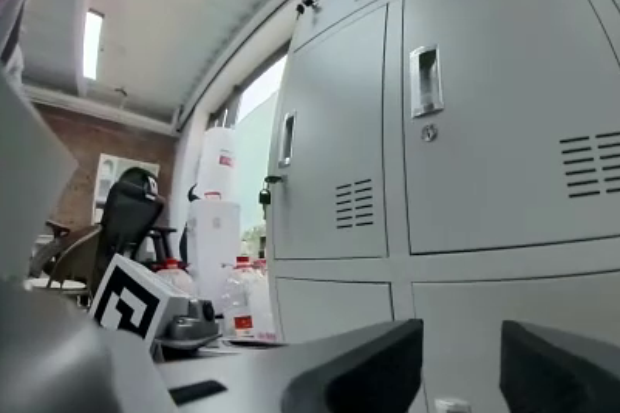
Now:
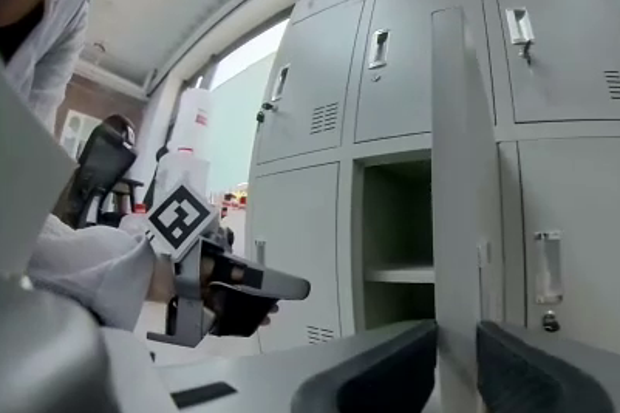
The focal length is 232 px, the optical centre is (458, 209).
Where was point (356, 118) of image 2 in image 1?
[406, 208]
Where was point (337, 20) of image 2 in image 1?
[353, 39]
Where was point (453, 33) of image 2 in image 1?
moved
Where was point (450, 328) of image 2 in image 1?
moved
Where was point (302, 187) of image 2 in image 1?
[339, 311]
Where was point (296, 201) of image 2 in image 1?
[334, 328]
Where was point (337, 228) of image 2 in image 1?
hidden
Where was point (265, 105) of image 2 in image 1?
[269, 179]
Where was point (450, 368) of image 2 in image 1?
moved
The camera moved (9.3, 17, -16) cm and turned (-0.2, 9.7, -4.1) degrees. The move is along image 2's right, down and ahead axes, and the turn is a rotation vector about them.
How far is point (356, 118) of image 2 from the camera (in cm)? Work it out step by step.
In image 1: (406, 208)
Lens distortion: too large to triangulate
Estimated depth ~ 41.2 cm
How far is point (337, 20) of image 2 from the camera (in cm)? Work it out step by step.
In image 1: (353, 39)
Lens distortion: too large to triangulate
Estimated depth ~ 47.3 cm
